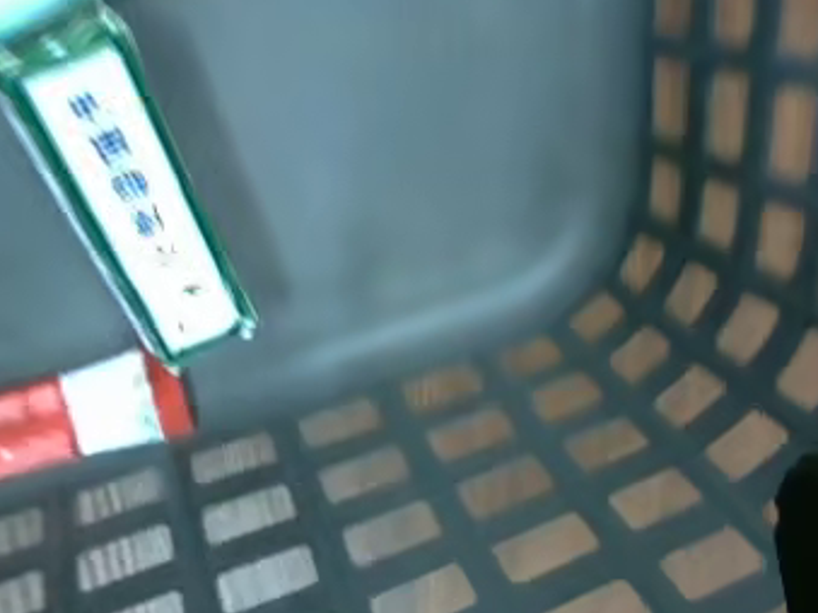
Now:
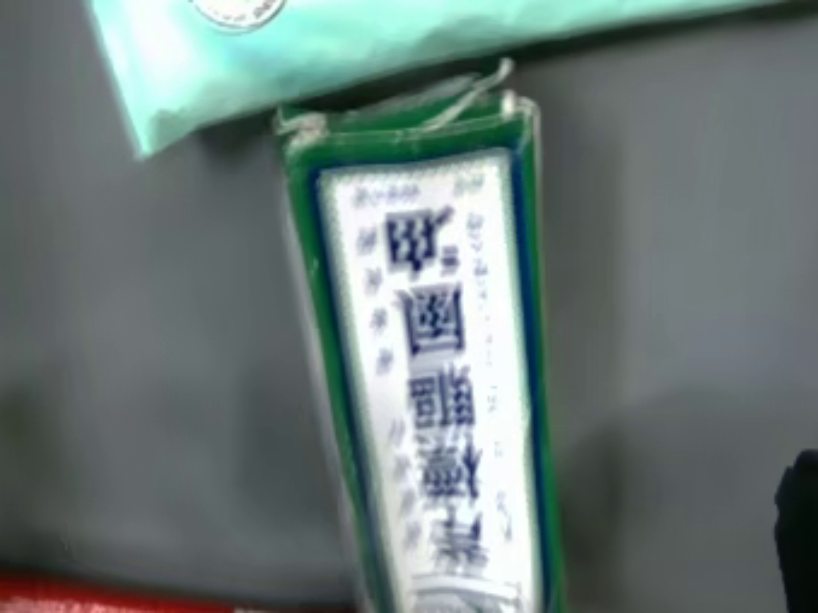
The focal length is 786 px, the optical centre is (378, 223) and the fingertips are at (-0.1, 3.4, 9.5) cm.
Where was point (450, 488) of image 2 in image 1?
[150, 231]
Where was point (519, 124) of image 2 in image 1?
[117, 30]
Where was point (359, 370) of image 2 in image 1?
[81, 184]
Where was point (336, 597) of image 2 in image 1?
[116, 345]
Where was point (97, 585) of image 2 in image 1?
out of view
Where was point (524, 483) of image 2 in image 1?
[189, 215]
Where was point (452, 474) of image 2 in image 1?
[149, 223]
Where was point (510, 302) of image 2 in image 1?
[147, 123]
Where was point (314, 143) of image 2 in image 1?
[13, 67]
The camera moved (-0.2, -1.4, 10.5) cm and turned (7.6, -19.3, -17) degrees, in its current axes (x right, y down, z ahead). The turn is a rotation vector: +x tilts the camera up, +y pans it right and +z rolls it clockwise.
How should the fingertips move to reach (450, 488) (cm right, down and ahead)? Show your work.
Match in image 1: (150, 231)
Lens distortion: small
With the camera's turn undone = (150, 231) rotated by (-7.6, 19.3, 17) degrees = (409, 307)
Disparity in y = 307 − 488 = -181 px
Pixels from centre = 307 − 223 = 84 px
Depth = (focal length × move down − pixels from centre × move ahead) / disparity = (786 × (-1.4) − 84 × 10.5) / (-181) = (-1100.4 − 882) / (-181) = -1982.4 / (-181) = 11.0 cm
Right of the camera = (x − centre x) × depth / focal length = (450 − 378) × 11.0 / 786 = 1.0 cm
Down from the camera = (y − centre y) × depth / focal length = (488 − 223) × 11.0 / 786 = 3.7 cm
From the fingertips = (right, down, depth) − fingertips = (1.0, 3.7, 11.0) − (-0.1, 3.4, 9.5) = (1.1, 0.3, 1.5) cm
Would closing now pinch that exact spot? maybe
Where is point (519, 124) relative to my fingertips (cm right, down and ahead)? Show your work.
Match in image 1: (117, 30)
Lens distortion: small
With the camera's turn undone = (117, 30) rotated by (-7.6, 19.3, 17) degrees = (438, 117)
Disparity in x = 438 − 519 = -81 px
Pixels from centre = 438 − 378 = 60 px
Depth = (focal length × move right − pixels from centre × move ahead) / disparity = (786 × (-0.2) − 60 × 10.5) / (-81) = (-157.2 − 630) / (-81) = -787.2 / (-81) = 9.7 cm
Right of the camera = (x − centre x) × depth / focal length = (519 − 378) × 9.7 / 786 = 1.7 cm
Down from the camera = (y − centre y) × depth / focal length = (124 − 223) × 9.7 / 786 = -1.2 cm
From the fingertips = (right, down, depth) − fingertips = (1.7, -1.2, 9.7) − (-0.1, 3.4, 9.5) = (1.8, -4.6, 0.2) cm
Would closing now pinch that exact spot? no
